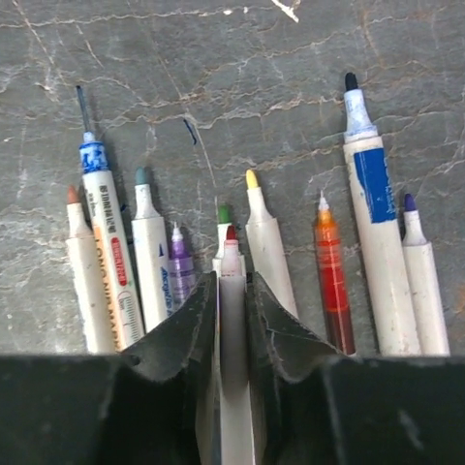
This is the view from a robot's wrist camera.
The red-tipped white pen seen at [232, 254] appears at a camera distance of 6.0 inches.
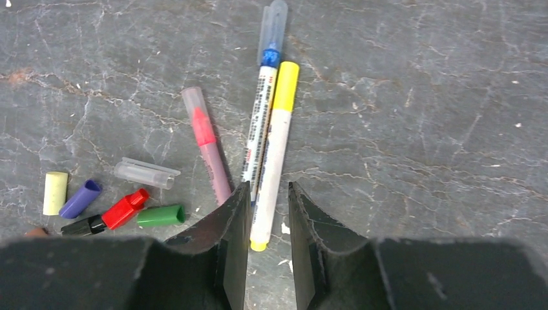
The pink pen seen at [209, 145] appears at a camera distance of 7.2 inches.
